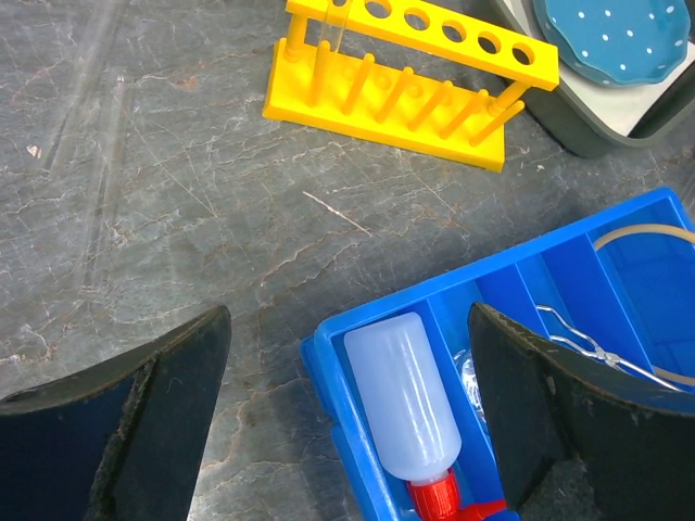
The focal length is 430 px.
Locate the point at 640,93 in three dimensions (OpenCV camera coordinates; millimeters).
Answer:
(319, -188, 469)

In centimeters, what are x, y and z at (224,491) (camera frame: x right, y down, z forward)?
(-8.9, 15.7, 28.9)

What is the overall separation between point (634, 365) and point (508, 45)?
28.4 centimetres

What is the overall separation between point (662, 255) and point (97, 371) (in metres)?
0.445

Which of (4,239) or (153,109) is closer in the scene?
(4,239)

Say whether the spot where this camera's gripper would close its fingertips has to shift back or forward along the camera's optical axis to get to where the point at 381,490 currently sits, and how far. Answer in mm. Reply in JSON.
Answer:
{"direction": "forward", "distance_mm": 90}

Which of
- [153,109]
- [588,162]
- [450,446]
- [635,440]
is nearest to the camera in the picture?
[635,440]

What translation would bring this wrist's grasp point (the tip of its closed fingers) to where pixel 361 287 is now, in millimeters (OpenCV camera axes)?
(8, 2, 206)

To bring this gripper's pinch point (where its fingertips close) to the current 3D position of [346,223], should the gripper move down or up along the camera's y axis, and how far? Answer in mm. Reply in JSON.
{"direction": "up", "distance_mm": 52}

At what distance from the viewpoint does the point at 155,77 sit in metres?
0.350

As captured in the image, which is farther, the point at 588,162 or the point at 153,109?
the point at 588,162

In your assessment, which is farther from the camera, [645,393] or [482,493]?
[482,493]

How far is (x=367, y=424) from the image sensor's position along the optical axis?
29.5 cm

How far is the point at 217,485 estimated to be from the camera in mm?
289

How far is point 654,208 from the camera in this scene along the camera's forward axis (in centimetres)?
37.4

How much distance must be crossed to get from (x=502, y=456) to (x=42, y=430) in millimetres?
106

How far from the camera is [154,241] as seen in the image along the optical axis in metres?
0.318

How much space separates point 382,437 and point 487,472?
7.9 cm

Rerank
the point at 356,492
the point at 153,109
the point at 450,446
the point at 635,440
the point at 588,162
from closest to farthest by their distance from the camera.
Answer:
the point at 635,440
the point at 356,492
the point at 450,446
the point at 153,109
the point at 588,162

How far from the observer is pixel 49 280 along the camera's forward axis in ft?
0.955

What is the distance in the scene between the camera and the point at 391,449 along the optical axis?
28.2 cm

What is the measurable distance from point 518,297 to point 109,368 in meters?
0.306

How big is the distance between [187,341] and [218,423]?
216 mm

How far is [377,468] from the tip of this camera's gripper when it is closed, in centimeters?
13.7

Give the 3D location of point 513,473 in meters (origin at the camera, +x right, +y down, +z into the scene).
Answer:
(0.041, 0.054, 0.108)

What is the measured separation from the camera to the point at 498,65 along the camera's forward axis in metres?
0.338

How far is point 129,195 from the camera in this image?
0.321 metres
